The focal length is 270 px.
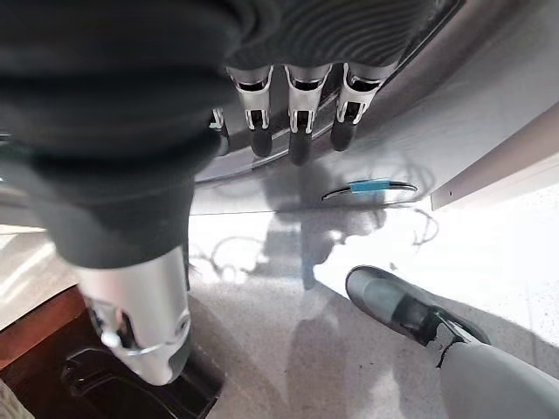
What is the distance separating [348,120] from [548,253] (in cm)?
52.1

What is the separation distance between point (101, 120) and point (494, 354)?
31.9cm

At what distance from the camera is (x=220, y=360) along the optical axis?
1.845 feet

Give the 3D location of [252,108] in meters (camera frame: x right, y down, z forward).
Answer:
(-0.007, -0.058, 0.140)

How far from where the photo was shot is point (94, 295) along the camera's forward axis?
69 millimetres

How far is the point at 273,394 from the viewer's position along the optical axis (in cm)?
52.7

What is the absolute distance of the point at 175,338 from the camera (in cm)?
8.7

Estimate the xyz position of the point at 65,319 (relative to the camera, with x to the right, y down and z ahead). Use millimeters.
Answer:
(-316, 153, 436)

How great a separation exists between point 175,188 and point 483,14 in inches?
5.74

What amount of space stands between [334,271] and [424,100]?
1.280 feet

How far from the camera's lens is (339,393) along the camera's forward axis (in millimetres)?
496

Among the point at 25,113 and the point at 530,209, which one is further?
the point at 530,209

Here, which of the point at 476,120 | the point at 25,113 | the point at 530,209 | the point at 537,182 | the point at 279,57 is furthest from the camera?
the point at 530,209

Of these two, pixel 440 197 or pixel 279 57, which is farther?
pixel 440 197

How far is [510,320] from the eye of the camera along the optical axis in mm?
438

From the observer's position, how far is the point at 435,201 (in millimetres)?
487

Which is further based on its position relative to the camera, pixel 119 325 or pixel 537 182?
pixel 537 182

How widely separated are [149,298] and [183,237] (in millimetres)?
18

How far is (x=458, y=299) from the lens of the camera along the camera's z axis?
46.2 cm

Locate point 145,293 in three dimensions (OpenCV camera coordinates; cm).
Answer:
(-3.2, 1.9, 7.2)

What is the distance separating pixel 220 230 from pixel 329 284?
0.256 m

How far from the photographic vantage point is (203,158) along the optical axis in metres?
0.062

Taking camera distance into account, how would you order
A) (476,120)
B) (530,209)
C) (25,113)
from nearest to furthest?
(25,113), (476,120), (530,209)
